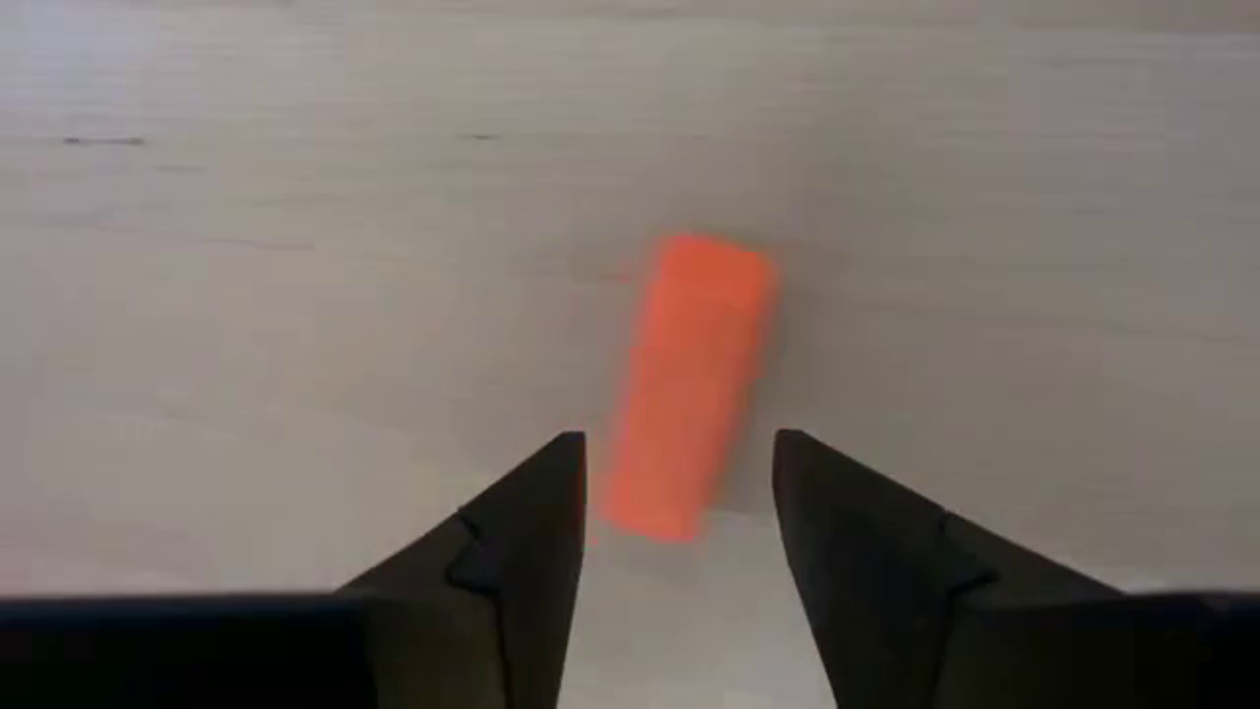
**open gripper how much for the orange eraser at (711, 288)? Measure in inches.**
0.9 in.

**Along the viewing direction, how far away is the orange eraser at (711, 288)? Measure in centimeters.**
11.9 cm.

